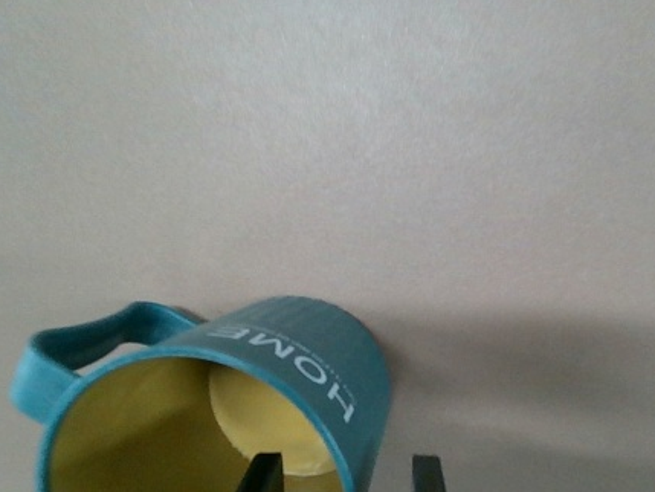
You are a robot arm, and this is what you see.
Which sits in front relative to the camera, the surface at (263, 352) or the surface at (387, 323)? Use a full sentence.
Weighing the surface at (263, 352) against the surface at (387, 323) for camera distance, the nearer is the surface at (263, 352).
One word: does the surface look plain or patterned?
plain
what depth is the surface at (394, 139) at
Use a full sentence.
The surface at (394, 139) lies at roughly 222 mm from the camera.
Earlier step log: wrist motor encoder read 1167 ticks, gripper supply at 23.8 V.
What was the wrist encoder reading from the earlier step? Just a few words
1167 ticks
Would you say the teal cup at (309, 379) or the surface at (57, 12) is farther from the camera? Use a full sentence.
Measured from the camera, the farther of the teal cup at (309, 379) and the surface at (57, 12) is the surface at (57, 12).
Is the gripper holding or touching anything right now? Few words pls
not clear, one finger overlaps the mug's opening
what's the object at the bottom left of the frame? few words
a mug lying on its side
